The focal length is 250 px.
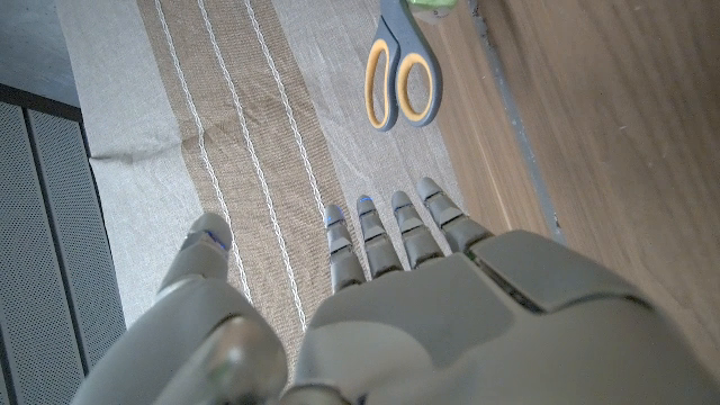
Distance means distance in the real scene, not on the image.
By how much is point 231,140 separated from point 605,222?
61.8 cm

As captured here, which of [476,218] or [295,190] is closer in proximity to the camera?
[476,218]

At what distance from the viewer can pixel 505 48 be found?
216mm

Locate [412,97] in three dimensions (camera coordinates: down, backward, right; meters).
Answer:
(-0.210, -0.516, 0.119)

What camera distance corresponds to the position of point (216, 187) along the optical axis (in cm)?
57.2

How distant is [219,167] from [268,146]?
0.401ft

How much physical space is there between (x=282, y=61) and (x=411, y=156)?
1.145 feet

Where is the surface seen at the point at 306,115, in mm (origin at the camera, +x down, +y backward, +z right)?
(-186, -544, -104)

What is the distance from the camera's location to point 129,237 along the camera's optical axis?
2.008 ft

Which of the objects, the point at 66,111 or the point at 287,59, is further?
the point at 66,111

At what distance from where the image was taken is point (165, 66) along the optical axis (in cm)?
61.5

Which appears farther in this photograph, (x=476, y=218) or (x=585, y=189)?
(x=476, y=218)

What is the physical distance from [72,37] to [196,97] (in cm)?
41.6

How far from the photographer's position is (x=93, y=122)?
25.50 inches

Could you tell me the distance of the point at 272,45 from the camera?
0.568m

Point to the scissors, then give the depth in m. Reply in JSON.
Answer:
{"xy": [401, 73], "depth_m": 0.203}

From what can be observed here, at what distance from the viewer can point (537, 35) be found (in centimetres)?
17.7

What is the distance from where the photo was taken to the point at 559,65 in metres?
0.165
